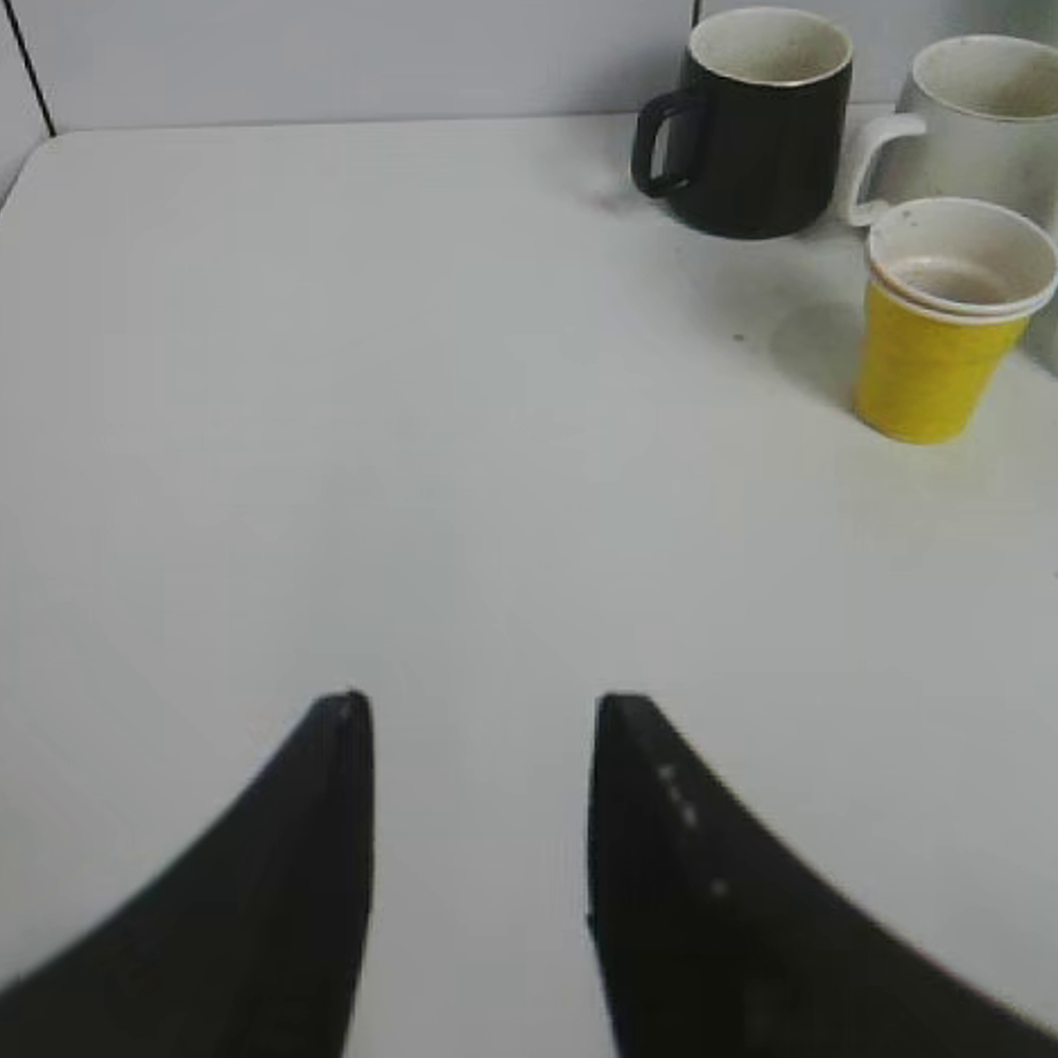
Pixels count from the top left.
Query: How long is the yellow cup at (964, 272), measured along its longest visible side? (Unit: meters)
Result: approximately 0.099 m
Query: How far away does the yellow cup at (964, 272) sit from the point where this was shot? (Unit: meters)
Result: approximately 0.463 m
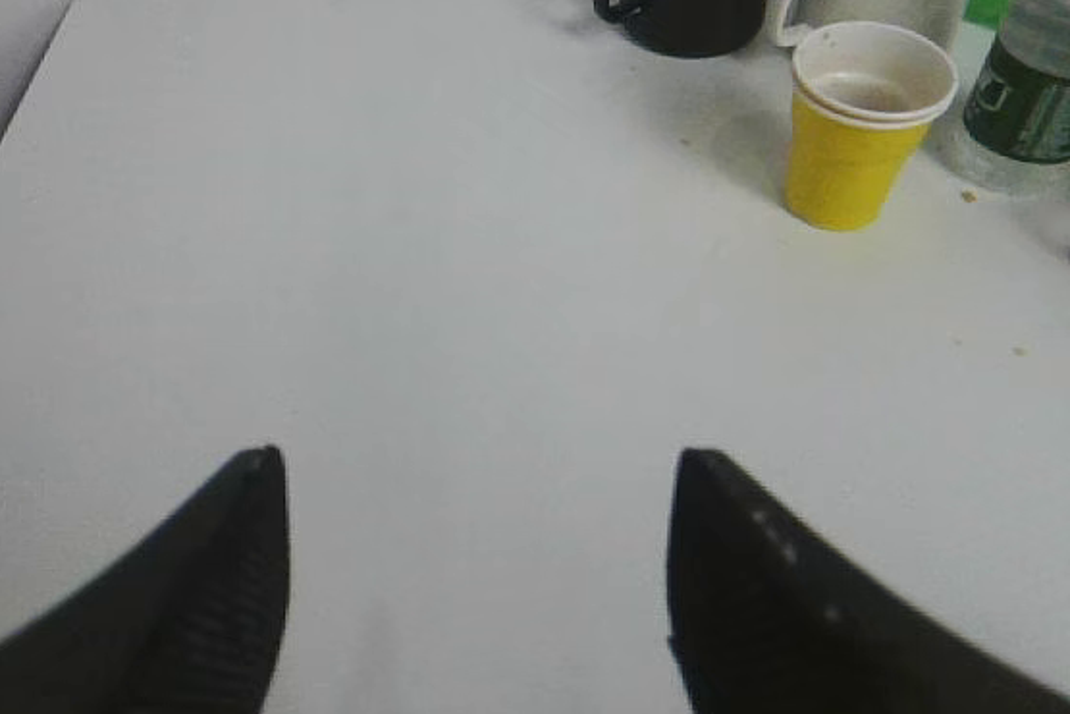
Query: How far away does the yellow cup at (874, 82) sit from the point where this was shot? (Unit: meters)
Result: approximately 0.462 m
